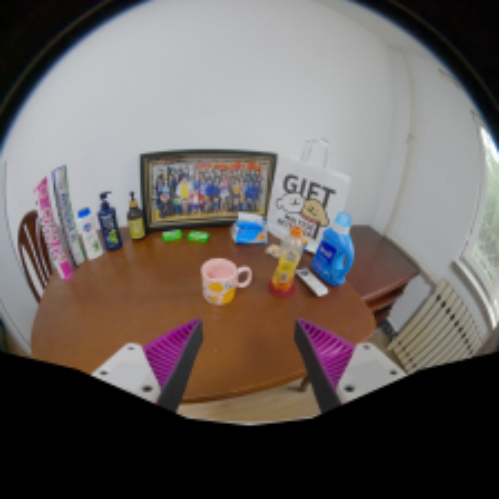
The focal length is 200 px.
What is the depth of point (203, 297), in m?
0.543
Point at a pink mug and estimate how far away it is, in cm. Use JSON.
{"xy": [221, 290], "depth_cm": 49.7}
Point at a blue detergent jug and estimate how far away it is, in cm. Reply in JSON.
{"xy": [333, 257], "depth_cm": 62.2}
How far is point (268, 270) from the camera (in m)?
0.680
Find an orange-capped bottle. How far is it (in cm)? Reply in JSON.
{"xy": [281, 284], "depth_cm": 56.6}
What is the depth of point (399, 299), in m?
1.179
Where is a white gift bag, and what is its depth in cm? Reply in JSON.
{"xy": [308, 197], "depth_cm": 71.7}
